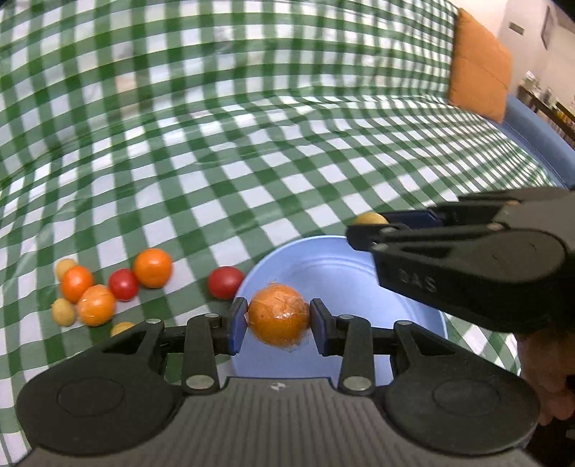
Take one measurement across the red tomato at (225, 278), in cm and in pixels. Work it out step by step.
True span ≈ 3.2 cm
Endpoints: (215, 297), (232, 266)
Span in pixels = √((232 − 215)² + (297 − 266)²) = 35 px
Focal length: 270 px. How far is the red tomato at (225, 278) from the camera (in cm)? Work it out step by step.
Distance from the camera = focal length × true span ÷ span in pixels = 270 × 3.2 ÷ 35 = 24.7 cm
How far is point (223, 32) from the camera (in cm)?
36.7
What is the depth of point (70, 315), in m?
0.188
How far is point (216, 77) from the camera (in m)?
0.422
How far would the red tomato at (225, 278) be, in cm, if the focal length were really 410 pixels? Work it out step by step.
Distance from the camera = focal length × true span ÷ span in pixels = 410 × 3.2 ÷ 35 = 37.5 cm
